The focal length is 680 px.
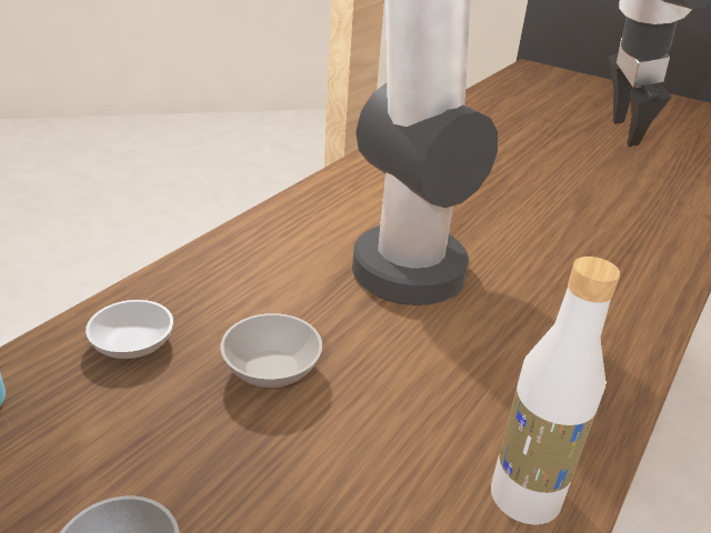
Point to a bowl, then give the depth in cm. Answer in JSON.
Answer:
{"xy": [271, 349], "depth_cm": 70.8}

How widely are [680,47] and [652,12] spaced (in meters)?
0.788

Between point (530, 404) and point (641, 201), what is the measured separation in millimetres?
677

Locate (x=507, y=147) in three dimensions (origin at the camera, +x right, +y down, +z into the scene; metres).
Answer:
(0.269, -0.211, 1.208)

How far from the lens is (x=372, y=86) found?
179.8cm

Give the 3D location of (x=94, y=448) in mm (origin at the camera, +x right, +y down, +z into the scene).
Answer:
(-226, 158, 591)

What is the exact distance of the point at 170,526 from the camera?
1.670 ft

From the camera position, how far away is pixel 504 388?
68.9 centimetres

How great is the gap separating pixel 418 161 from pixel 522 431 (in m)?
0.297

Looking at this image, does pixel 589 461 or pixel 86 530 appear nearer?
pixel 86 530

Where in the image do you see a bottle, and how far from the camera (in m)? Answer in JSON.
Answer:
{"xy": [556, 400], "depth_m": 0.483}

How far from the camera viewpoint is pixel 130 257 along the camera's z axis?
226.0 centimetres

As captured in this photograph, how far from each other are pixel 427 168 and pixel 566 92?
92.2cm

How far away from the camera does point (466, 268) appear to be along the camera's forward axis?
2.664 ft

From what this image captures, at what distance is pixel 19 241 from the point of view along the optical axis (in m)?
2.294

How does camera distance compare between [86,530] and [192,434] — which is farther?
[192,434]

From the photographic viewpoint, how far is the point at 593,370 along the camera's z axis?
477mm

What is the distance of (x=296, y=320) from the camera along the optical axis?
706 millimetres
